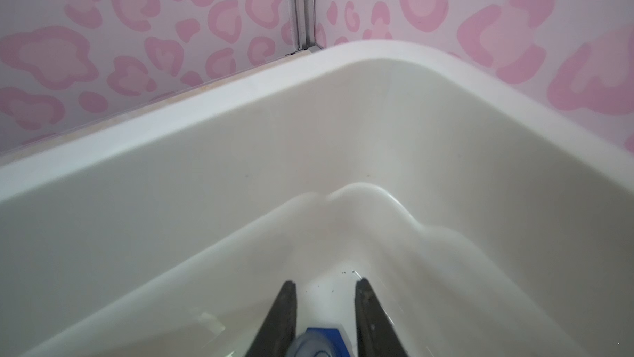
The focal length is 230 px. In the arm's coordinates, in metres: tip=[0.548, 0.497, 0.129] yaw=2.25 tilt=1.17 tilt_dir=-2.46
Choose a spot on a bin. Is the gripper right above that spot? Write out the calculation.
Bin: pixel (208, 152)
Where the gripper would land: (322, 329)
Error right in the picture ≈ -0.035 m
Error up in the picture ≈ 0.027 m
Picture right, in the arm's axes = (cos(yaw), sin(yaw)) = (cos(2.25), sin(2.25)) = (-0.628, 0.778)
Picture up, in the arm's axes = (-sin(yaw), cos(yaw)) = (-0.778, -0.628)
Move = error right × picture right + error up × picture up = -0.035 × (-0.628, 0.778) + 0.027 × (-0.778, -0.628) = (0.001, -0.044) m
New position = tip + move = (0.548, 0.497) + (0.001, -0.044) = (0.549, 0.453) m
Distance to move = √(0.001² + (-0.044)²) = 0.044 m
Lined up (within 0.02 m)? 0.044 ≥ 0.02, so no
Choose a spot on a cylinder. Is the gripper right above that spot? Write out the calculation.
Cylinder: pixel (312, 353)
Where the gripper would land: (322, 329)
Error right in the picture ≈ -0.007 m
Error up in the picture ≈ -0.014 m
Picture right, in the arm's axes = (cos(yaw), sin(yaw)) = (cos(2.25), sin(2.25)) = (-0.628, 0.778)
Picture up, in the arm's axes = (-sin(yaw), cos(yaw)) = (-0.778, -0.628)
Move = error right × picture right + error up × picture up = -0.007 × (-0.628, 0.778) + (-0.014) × (-0.778, -0.628) = (0.015, 0.003) m
New position = tip + move = (0.548, 0.497) + (0.015, 0.003) = (0.563, 0.500) m
Distance to move = √(0.015² + 0.003²) = 0.015 m
Lined up (within 0.02 m)? 0.015 < 0.02, so yes
